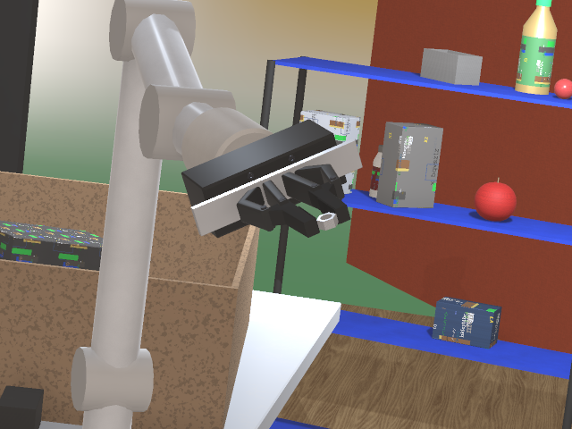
Ranking pixel (195, 239) and pixel (17, 160) by depth, the farther comes out as pixel (17, 160).
Measured from the camera, the closer of pixel (117, 155) and the nut located at (327, 221) is the nut located at (327, 221).
The distance from the camera to pixel (99, 347) comes out to 1.84 m.
Of pixel (153, 421) and pixel (117, 41), the more remote from the camera is pixel (153, 421).
From the lens, pixel (180, 27) is about 1.78 m away.
The straight-line distance between the nut located at (327, 221) and pixel (153, 421) is 0.81 m.
The actual distance between pixel (117, 155) and pixel (17, 160) is close to 3.29 m.
distance from pixel (99, 347) to pixel (180, 27) is roughly 0.31 m
